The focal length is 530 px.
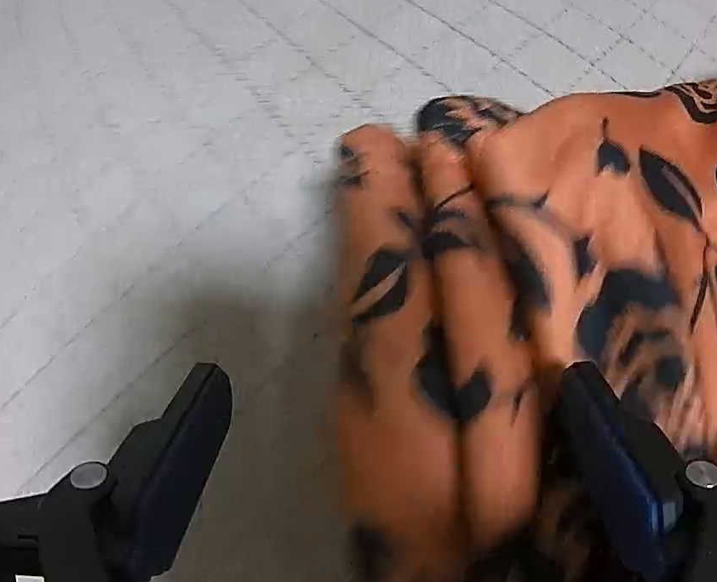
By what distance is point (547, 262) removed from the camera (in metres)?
0.112

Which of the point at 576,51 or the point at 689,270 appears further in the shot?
the point at 576,51

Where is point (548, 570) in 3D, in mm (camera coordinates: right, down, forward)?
(37, 59, 91)

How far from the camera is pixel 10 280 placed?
0.208 m

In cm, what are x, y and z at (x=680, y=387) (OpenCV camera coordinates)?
(7.1, 2.4, 9.9)

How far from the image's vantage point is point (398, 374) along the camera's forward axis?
0.115 meters

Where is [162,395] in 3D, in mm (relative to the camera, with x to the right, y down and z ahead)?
(-71, 39, 178)

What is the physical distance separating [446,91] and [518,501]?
0.179m

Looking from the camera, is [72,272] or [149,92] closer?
[72,272]

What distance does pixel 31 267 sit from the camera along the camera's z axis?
0.687 feet

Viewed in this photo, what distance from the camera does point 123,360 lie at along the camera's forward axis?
18.5cm

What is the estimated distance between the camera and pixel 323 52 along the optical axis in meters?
0.239

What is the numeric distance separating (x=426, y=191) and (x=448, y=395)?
0.054m

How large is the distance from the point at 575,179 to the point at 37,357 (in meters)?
0.211

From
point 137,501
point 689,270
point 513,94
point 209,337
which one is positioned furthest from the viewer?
point 513,94

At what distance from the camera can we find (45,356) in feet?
0.623

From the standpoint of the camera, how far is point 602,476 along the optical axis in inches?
3.27

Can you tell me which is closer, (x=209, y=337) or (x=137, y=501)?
(x=137, y=501)

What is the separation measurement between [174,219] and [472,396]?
0.152 m

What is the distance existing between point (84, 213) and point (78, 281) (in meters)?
0.036

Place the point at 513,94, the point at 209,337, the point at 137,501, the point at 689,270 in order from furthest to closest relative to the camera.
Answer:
the point at 513,94 > the point at 209,337 > the point at 689,270 > the point at 137,501

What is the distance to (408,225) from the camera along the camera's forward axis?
0.131 meters

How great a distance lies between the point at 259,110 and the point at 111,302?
0.358ft
